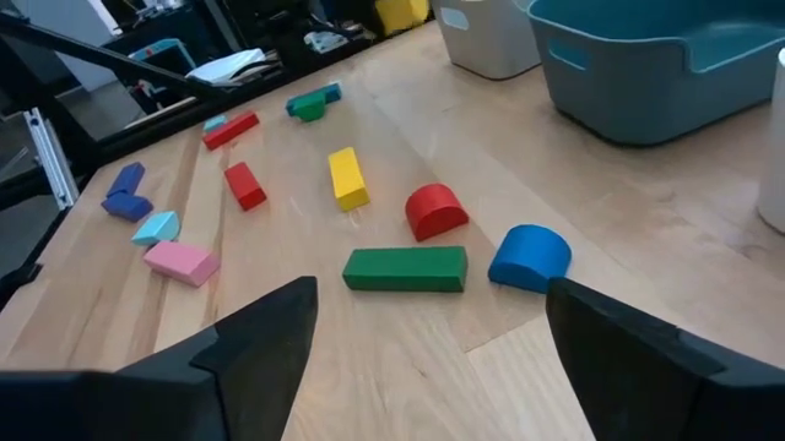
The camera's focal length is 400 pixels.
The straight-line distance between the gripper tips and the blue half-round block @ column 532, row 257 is 111 mm.
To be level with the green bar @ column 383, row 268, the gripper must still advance 117 mm.
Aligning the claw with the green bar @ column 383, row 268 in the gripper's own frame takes 17 mm to the left and 54 mm down.
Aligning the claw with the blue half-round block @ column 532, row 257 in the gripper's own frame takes 60 mm to the right and 33 mm down.
